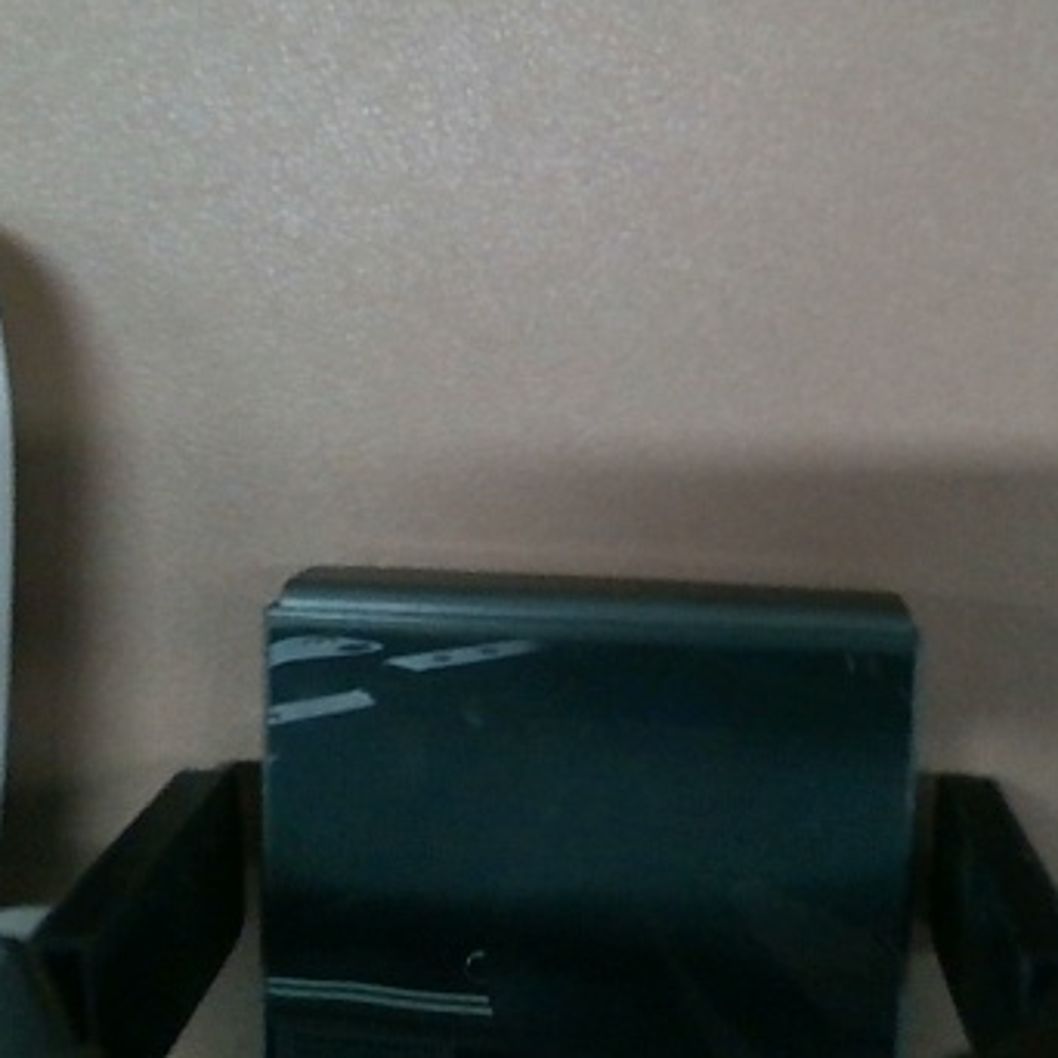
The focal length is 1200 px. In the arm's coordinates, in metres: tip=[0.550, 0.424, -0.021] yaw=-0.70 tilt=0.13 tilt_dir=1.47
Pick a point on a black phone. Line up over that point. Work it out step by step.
Black phone: pixel (592, 836)
Where the gripper would land: (597, 808)
Gap right in the image ≈ 0.004 m
Gap up in the image ≈ 0.010 m, after correcting for the viewing angle (in raw pixels, the point is below the landing spot)
Image right, in the arm's axes = (cos(yaw), sin(yaw)) = (cos(-0.70), sin(-0.70)) = (0.765, -0.644)
Image up, in the arm's axes = (-sin(yaw), cos(yaw)) = (0.644, 0.765)
Move = gap right · image right + gap up · image up = 0.004 · (0.765, -0.644) + 0.010 · (0.644, 0.765) = (0.010, 0.005) m
Goal = tip + move = (0.550, 0.424) + (0.010, 0.005) = (0.560, 0.429) m
Length of the move = √(0.010² + 0.005²) = 0.011 m
Lined up before the move (within 0.02 m)? 0.011 < 0.02, so yes
